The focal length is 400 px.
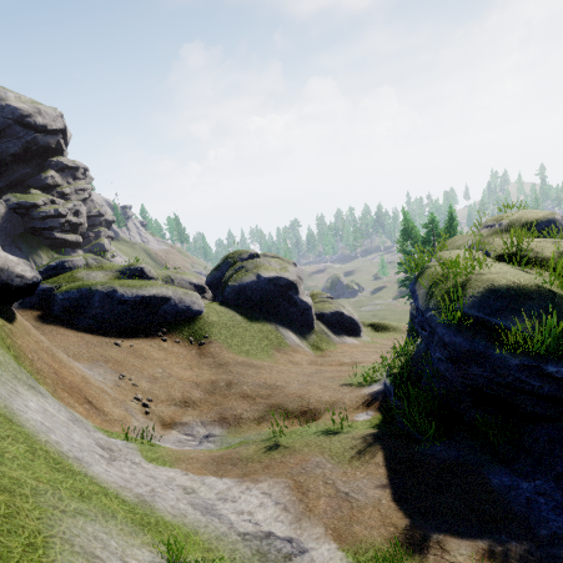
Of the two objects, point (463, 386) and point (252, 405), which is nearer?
point (463, 386)

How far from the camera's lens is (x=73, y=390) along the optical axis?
1049 cm

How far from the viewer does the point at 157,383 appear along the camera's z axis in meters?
14.5

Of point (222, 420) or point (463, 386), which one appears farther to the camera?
point (222, 420)

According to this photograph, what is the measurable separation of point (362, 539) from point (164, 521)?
307 centimetres

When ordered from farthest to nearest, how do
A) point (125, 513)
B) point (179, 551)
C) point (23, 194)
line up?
point (23, 194) → point (125, 513) → point (179, 551)

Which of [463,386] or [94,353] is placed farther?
[94,353]

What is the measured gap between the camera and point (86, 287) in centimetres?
1778

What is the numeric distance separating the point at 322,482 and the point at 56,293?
599 inches

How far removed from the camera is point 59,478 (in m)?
4.94

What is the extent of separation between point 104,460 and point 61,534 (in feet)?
9.35

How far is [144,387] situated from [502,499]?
38.4 feet

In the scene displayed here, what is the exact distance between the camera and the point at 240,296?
2265 cm

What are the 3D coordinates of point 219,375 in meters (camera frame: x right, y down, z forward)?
(-2.55, 3.92, 16.00)

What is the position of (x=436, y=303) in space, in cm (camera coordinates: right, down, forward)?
(318, 51, 819)

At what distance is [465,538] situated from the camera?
5.11 m

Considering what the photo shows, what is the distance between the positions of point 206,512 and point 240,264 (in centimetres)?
1821

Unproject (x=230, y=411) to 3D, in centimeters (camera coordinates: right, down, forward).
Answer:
(-172, 443, 1301)

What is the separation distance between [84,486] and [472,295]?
714 centimetres

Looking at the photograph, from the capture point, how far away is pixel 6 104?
181 feet

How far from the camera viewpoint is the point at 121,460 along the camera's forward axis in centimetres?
748

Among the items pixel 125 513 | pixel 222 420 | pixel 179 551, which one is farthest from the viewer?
pixel 222 420

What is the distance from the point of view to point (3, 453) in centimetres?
456
